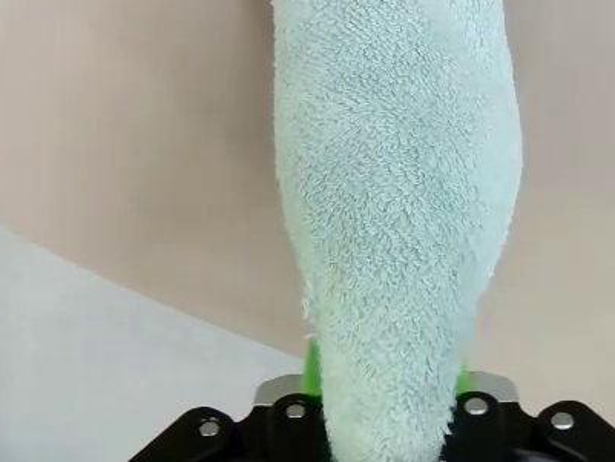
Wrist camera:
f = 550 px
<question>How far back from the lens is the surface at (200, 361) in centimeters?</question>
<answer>roughly 154.0 cm</answer>
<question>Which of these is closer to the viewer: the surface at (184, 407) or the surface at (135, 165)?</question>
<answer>the surface at (135, 165)</answer>
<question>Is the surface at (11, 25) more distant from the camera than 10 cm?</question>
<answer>yes</answer>
